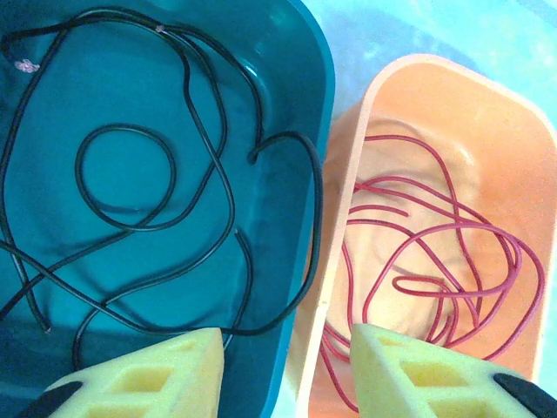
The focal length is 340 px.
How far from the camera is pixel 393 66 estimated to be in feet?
0.61

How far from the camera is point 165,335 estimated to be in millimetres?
200

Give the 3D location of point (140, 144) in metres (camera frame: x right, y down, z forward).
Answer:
(-0.083, -0.039, 0.199)

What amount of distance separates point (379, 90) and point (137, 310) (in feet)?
0.63

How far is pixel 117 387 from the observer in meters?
0.07

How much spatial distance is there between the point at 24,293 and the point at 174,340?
14.5cm

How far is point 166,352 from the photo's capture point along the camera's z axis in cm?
7.6

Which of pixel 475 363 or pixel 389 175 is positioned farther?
pixel 389 175

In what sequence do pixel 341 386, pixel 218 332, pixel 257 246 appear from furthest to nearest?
pixel 341 386 > pixel 257 246 > pixel 218 332

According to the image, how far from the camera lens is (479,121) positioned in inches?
9.44

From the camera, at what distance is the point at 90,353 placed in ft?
0.62

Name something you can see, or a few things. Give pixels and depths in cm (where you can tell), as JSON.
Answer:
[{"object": "red cable", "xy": [421, 293]}, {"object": "black cable", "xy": [175, 170]}, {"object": "orange bin", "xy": [452, 87], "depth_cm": 21.2}]

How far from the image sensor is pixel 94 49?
190 mm

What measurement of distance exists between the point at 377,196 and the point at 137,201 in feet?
0.54

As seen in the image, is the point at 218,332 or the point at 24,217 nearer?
the point at 218,332

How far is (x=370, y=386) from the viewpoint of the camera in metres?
0.08

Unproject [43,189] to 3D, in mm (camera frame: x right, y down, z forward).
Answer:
(-129, -11, 182)

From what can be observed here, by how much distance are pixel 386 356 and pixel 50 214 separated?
188 millimetres
